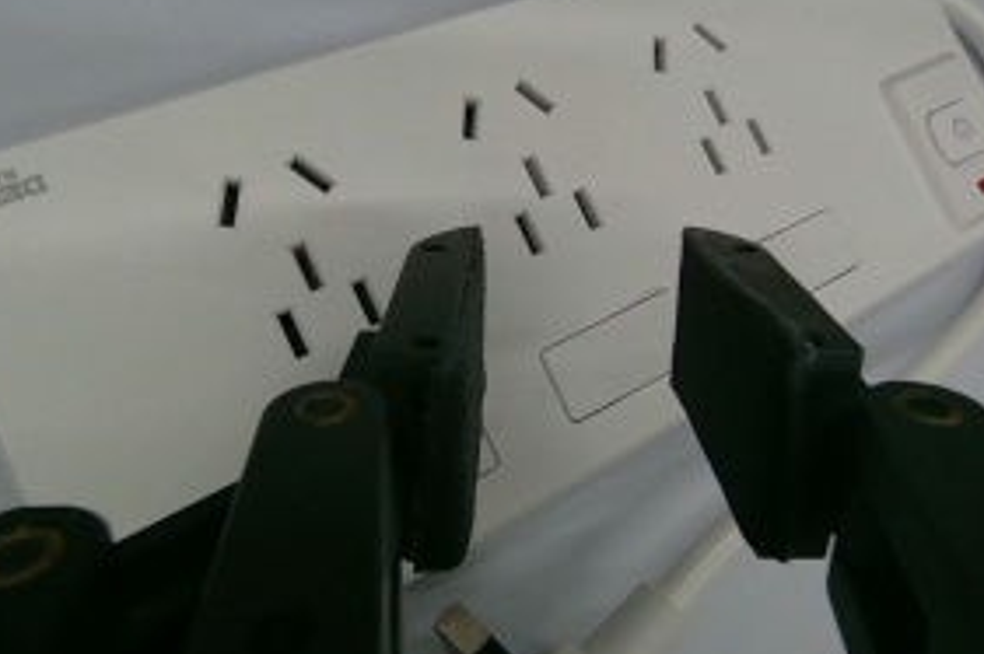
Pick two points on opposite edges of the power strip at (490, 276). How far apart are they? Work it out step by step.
Actual size ≈ 8.5 cm
Edges: (419, 32), (555, 495)
Size in the image = √((555 - 419)² + (495 - 32)²) = 483 px
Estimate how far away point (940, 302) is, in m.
0.191
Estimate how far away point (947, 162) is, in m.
0.169
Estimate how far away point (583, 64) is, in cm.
14.7
